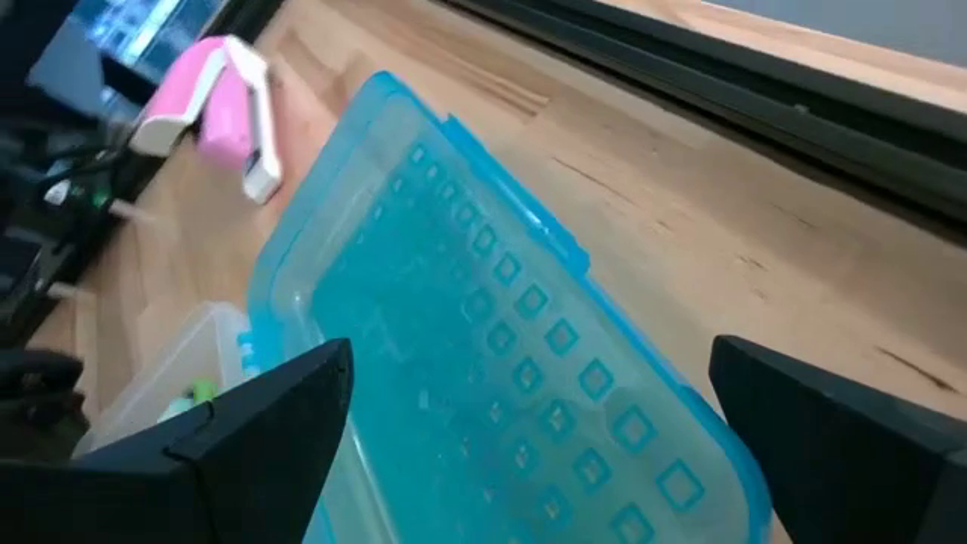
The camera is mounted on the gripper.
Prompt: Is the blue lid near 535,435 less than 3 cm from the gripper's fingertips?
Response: No

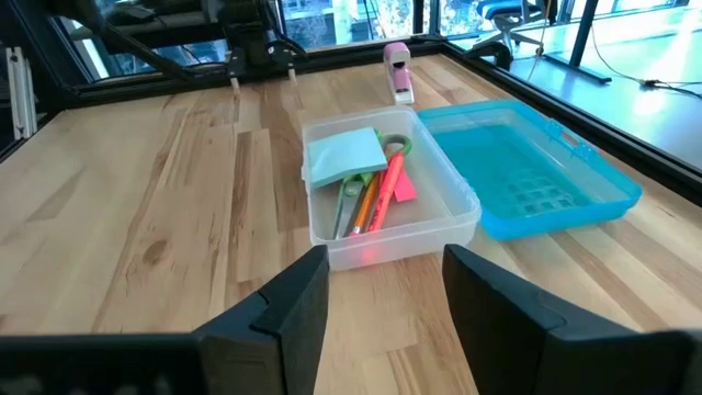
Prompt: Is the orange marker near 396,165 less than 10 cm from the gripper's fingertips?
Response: No

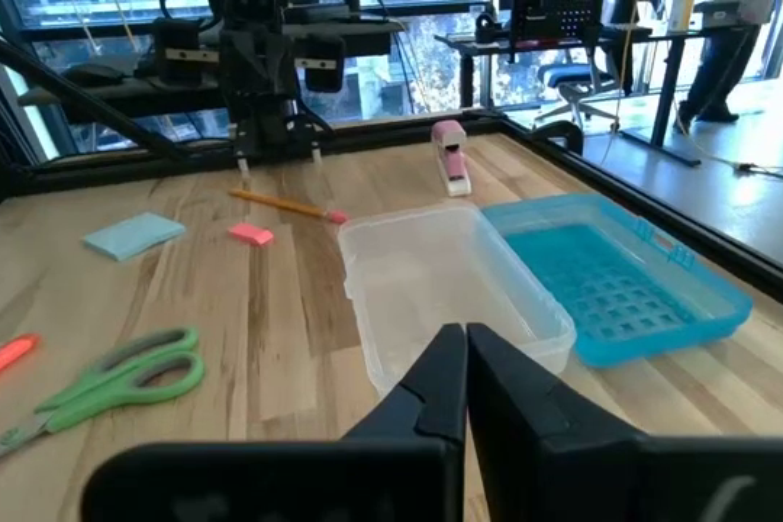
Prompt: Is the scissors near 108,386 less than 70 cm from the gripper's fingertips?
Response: Yes

